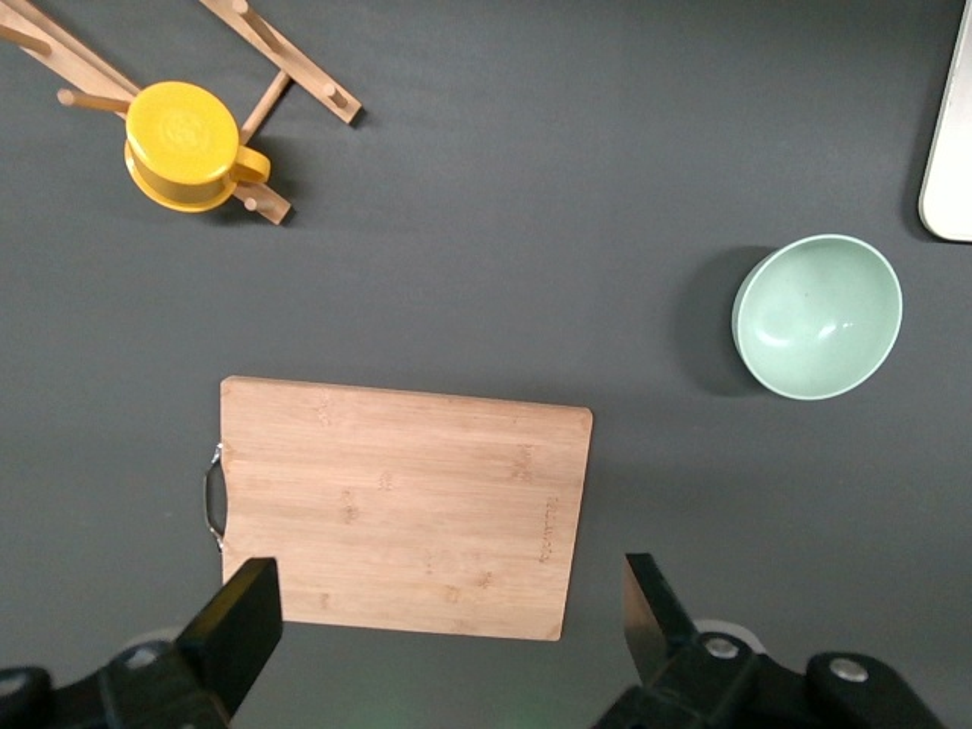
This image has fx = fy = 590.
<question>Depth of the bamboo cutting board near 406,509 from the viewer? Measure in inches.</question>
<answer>About 21.6 inches</answer>
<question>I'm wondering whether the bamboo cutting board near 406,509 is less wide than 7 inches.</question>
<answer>No</answer>
